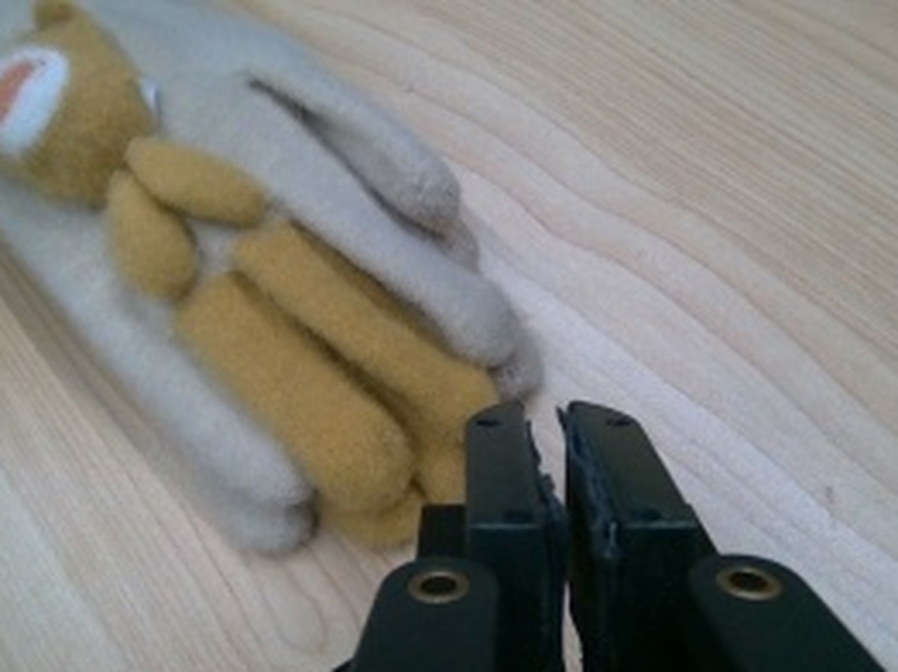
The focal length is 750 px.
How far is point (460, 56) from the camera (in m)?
0.232
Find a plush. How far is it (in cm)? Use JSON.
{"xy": [224, 210], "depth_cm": 16.1}
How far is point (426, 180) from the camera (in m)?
0.168
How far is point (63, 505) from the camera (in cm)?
17.4
